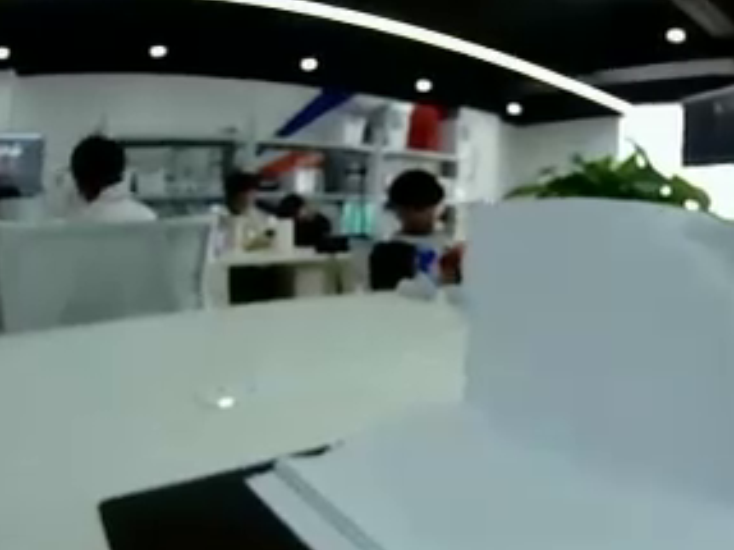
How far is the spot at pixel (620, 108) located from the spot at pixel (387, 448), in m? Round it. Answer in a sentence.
The vector from the spot at pixel (620, 108) to the spot at pixel (387, 448) has a length of 6.02 m.

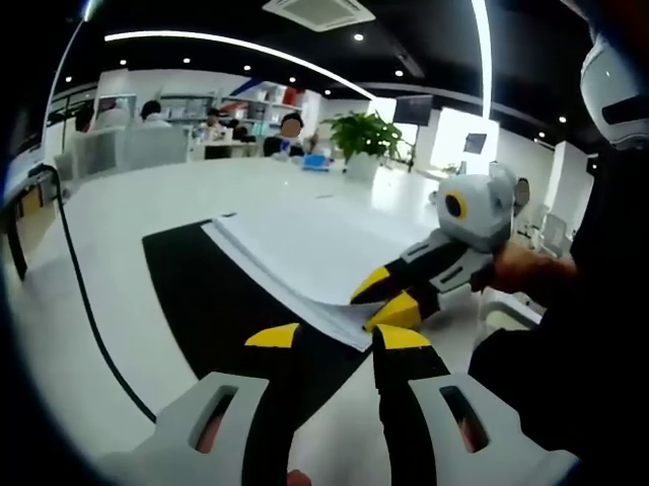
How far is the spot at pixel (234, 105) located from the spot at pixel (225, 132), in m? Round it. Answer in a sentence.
The vector from the spot at pixel (234, 105) to the spot at pixel (225, 132) has a length of 2.10 m.

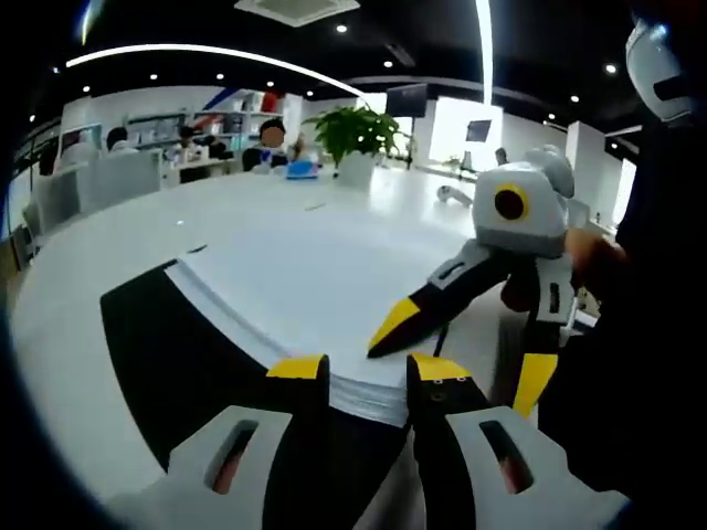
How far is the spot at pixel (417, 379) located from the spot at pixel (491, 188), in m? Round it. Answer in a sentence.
The vector from the spot at pixel (417, 379) to the spot at pixel (491, 188) has a length of 0.13 m.

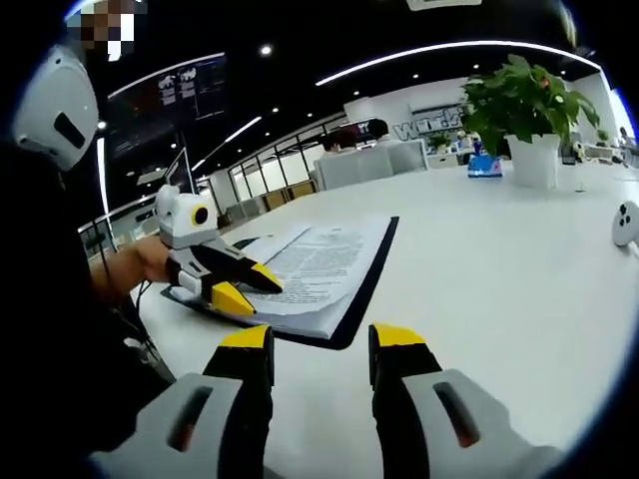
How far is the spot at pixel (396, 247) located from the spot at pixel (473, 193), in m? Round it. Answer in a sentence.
The vector from the spot at pixel (396, 247) to the spot at pixel (473, 193) has a length of 0.31 m.

